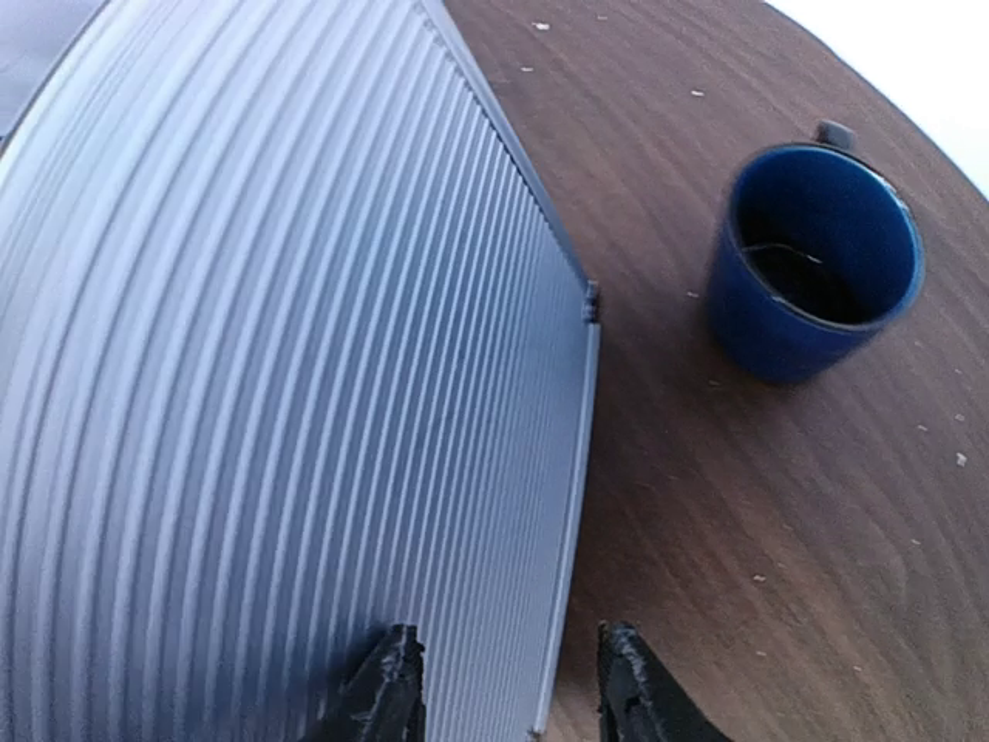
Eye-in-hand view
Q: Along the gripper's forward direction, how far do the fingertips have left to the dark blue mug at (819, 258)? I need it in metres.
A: 0.178
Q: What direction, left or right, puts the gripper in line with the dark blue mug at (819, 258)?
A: right
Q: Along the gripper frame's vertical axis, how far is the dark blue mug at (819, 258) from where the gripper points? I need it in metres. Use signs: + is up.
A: 0.044
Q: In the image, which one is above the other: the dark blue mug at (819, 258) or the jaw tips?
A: the dark blue mug at (819, 258)
